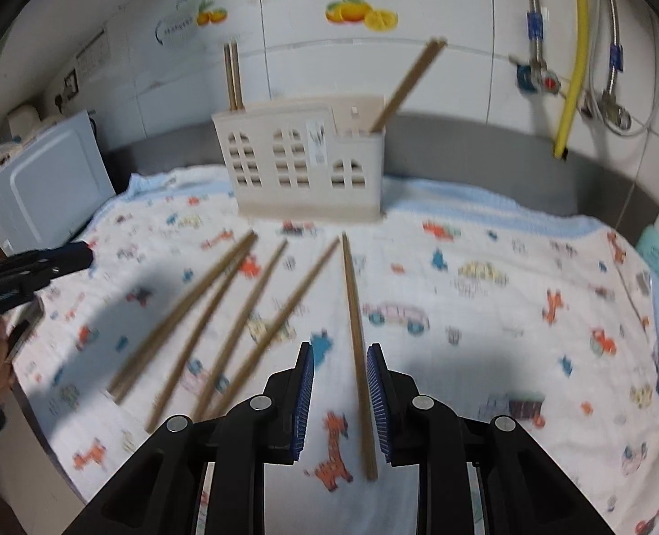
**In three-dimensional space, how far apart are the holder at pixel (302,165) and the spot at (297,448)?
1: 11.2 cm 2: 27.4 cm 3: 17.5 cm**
2

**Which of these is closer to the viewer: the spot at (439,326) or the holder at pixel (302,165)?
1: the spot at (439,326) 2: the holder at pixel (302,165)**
1

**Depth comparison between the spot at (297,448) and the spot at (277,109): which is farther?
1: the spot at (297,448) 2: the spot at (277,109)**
2

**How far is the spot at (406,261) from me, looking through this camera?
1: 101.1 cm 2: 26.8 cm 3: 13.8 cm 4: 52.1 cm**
2

